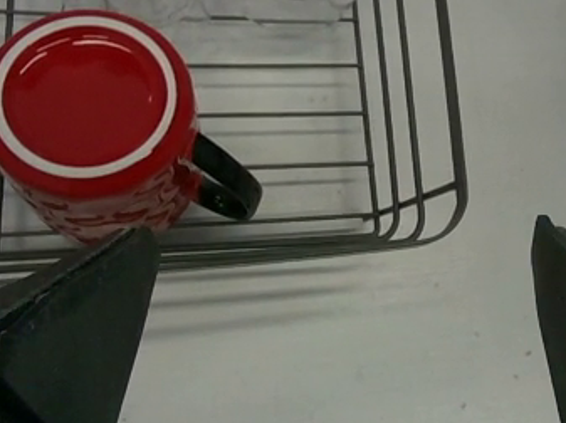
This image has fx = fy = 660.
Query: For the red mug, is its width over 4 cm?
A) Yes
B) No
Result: A)
